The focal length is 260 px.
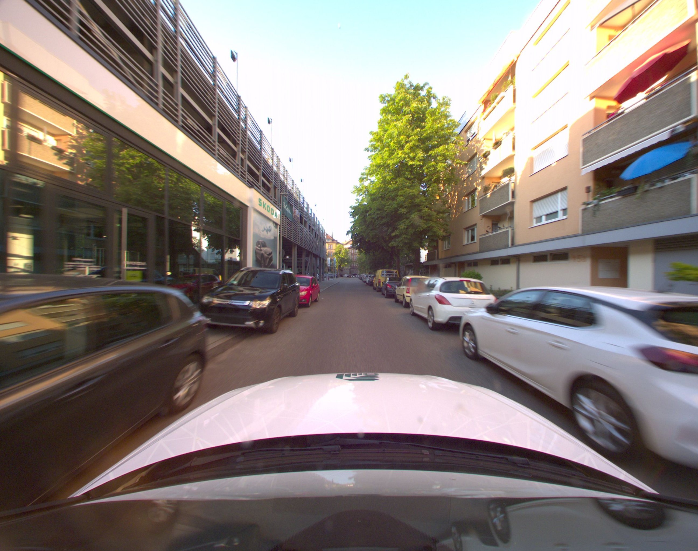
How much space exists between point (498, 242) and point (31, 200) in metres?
29.4

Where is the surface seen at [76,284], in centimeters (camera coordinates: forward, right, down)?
(206, -219, 9)

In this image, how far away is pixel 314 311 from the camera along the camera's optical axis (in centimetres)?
1054

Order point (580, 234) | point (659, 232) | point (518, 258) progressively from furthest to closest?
point (518, 258)
point (580, 234)
point (659, 232)

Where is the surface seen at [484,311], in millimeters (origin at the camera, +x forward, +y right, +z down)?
(4460, 2221, 631)

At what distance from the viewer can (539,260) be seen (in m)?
13.5

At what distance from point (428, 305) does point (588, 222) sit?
26.1 feet

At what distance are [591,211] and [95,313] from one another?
13.9 metres

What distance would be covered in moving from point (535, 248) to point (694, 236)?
531cm

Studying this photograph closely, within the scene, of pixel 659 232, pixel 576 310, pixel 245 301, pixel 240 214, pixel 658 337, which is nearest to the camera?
pixel 658 337

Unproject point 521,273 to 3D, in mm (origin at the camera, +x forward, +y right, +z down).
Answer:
(14781, 9470, -48)

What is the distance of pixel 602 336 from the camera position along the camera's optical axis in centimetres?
239

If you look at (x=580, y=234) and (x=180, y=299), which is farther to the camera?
(x=580, y=234)

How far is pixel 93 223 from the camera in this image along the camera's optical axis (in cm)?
2071

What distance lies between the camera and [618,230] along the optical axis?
28.3 feet

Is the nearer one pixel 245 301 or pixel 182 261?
pixel 245 301

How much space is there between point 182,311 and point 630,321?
451cm

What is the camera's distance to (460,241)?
23.0 m

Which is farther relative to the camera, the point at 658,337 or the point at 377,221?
the point at 377,221

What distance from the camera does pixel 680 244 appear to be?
7638 millimetres

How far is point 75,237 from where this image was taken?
18812 mm

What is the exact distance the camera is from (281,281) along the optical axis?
7.57 meters

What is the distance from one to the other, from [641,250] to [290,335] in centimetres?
1157
